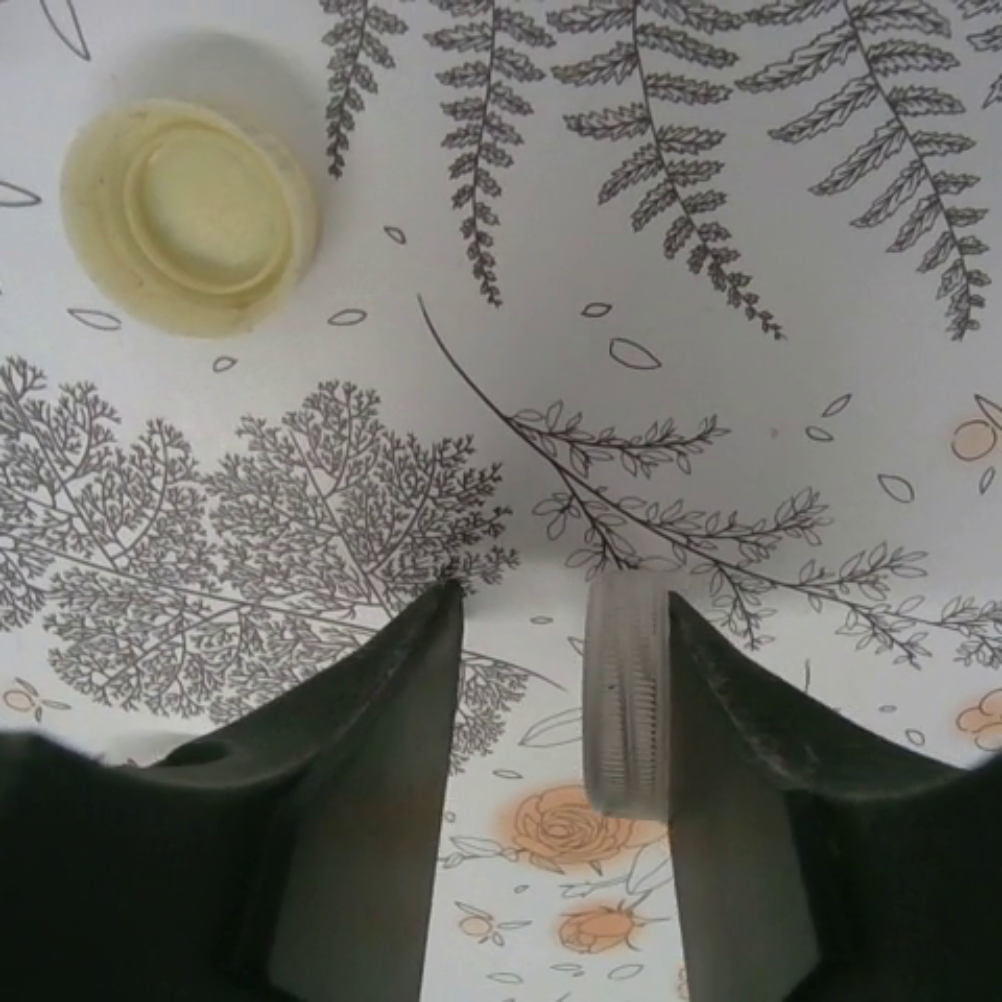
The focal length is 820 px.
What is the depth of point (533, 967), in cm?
21.0
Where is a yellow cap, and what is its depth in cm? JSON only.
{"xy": [193, 216], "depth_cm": 11.5}
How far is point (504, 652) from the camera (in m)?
0.157
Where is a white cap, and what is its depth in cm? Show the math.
Position in the image: (625, 700)
Edge pixels: (626, 573), (626, 817)
Span in the image = 817 - 573 = 244 px
Real span ≈ 4.0 cm
Distance = focal length * real span / span in the image = 820 * 4.0 / 244 = 13.4 cm
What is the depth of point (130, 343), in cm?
12.5
